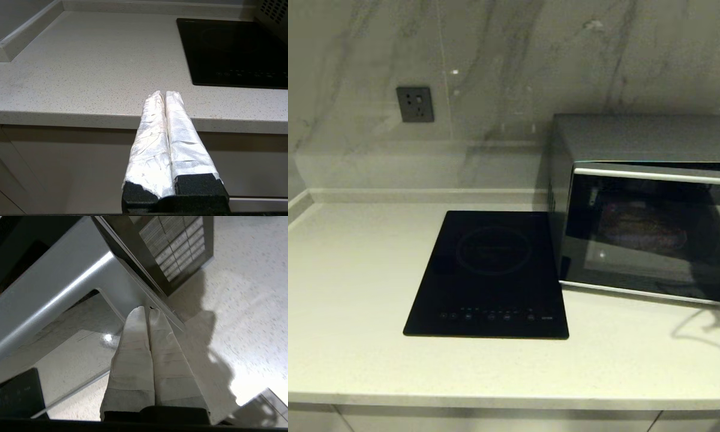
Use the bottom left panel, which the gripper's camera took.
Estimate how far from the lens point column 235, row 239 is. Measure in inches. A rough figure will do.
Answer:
That's 13 inches.
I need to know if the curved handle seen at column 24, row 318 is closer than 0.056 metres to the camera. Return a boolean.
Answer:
false
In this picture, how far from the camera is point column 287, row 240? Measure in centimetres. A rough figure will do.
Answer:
30 centimetres from the camera.
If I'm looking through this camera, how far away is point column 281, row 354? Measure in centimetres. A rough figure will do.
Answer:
I'd say 29 centimetres.
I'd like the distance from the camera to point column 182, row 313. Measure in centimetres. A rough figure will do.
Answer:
Roughly 35 centimetres.
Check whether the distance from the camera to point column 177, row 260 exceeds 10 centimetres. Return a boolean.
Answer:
true
